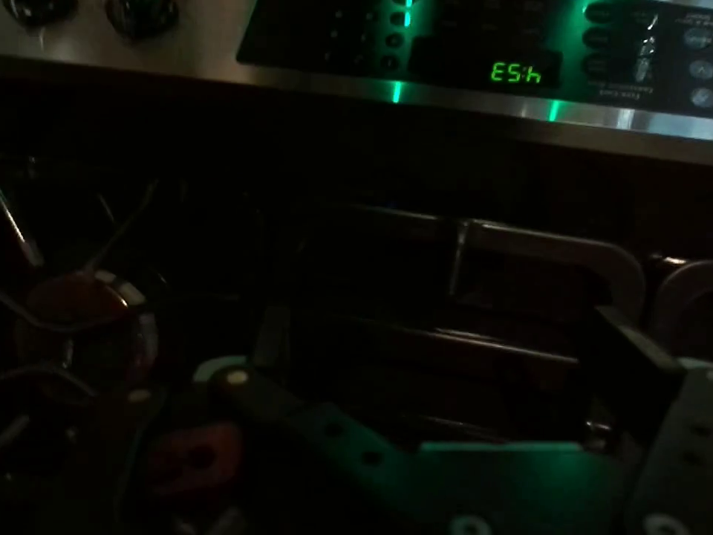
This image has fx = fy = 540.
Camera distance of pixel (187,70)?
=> 35.8cm
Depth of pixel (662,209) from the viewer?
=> 32.0cm
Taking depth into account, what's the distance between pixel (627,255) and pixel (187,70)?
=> 29.3cm
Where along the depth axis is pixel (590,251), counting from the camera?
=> 30.8cm
